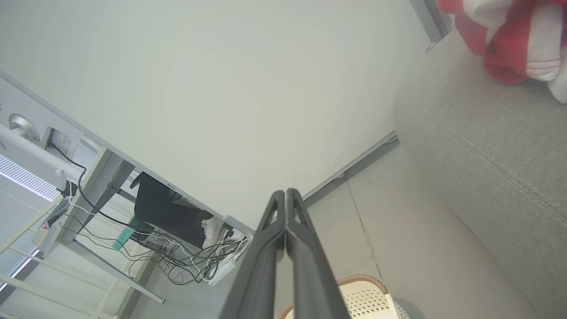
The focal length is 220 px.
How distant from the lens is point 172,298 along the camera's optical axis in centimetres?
149.8

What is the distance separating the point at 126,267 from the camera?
2.212 metres

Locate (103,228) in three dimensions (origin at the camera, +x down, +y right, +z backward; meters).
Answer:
(0.428, -1.510, -1.776)

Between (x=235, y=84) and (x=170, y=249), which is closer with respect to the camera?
(x=235, y=84)

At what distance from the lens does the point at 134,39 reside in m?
0.589

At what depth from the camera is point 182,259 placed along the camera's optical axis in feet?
5.111

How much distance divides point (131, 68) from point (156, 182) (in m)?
1.006

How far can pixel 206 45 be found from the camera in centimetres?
60.8

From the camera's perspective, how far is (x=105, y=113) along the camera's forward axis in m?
0.706

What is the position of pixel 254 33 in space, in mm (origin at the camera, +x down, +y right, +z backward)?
(-402, -81, -596)

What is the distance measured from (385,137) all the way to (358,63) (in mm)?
285

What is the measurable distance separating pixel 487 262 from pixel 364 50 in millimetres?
613

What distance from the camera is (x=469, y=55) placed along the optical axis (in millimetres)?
292

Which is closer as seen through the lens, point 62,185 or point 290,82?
point 290,82

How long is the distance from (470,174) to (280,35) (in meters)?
0.579

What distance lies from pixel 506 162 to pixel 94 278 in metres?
3.006

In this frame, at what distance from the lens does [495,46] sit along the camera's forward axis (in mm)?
204

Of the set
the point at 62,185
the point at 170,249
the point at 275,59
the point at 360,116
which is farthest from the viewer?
the point at 170,249

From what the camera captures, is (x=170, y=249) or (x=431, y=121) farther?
(x=170, y=249)

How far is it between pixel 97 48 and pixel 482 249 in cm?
111.0

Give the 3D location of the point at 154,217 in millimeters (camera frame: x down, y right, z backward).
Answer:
(259, -837, -1388)

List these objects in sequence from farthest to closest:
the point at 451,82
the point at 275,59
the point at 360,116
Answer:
the point at 360,116 → the point at 275,59 → the point at 451,82

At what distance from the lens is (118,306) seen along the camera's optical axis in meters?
2.146
